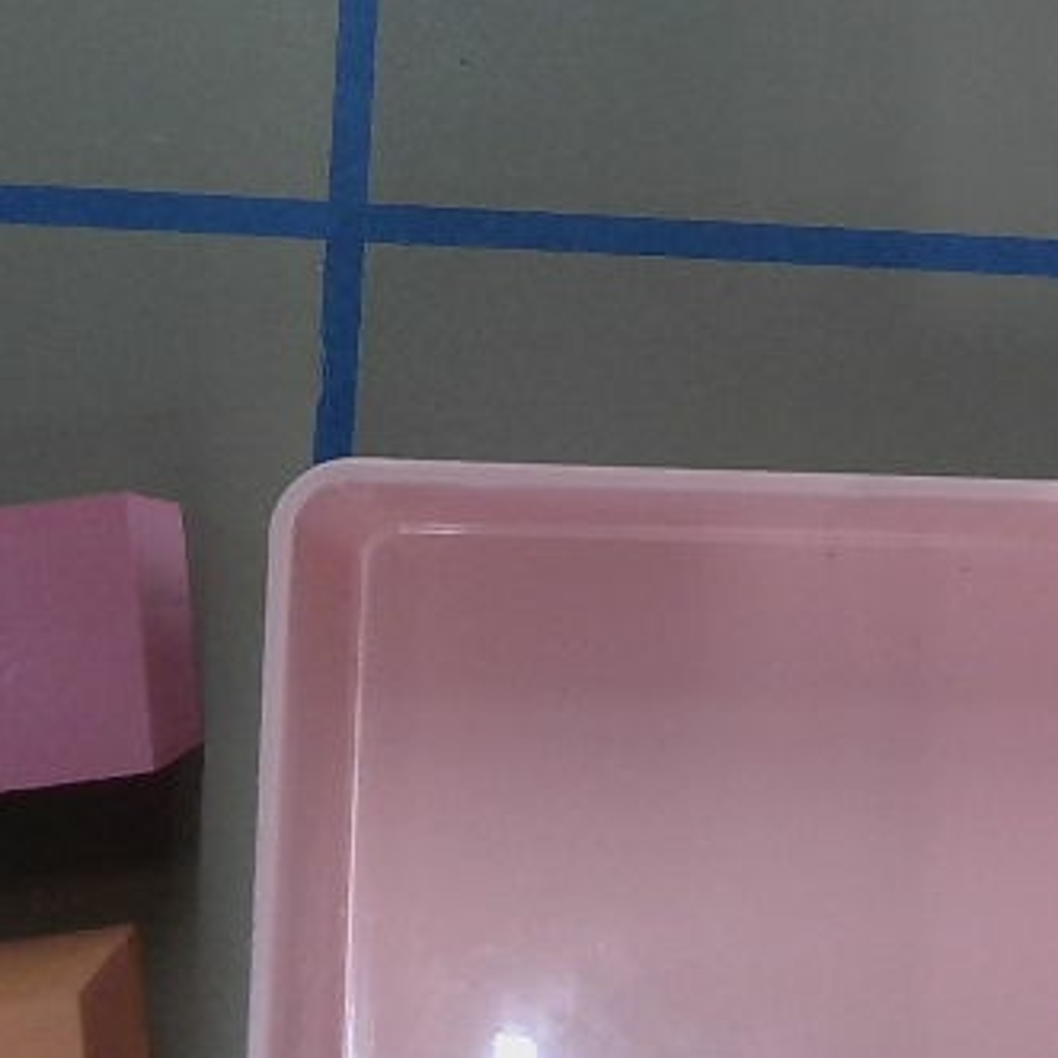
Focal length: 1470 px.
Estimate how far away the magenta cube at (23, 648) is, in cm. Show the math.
Real span ≈ 5.8 cm
Edges: (7, 509), (40, 785)
Span in the image = sqrt((40 - 7)^2 + (785 - 509)^2) = 278 px
Distance = focal length * real span / span in the image = 1470 * 5.8 / 278 = 30.7 cm
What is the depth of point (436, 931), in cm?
36.5
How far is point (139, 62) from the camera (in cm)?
37.8
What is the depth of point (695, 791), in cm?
37.2
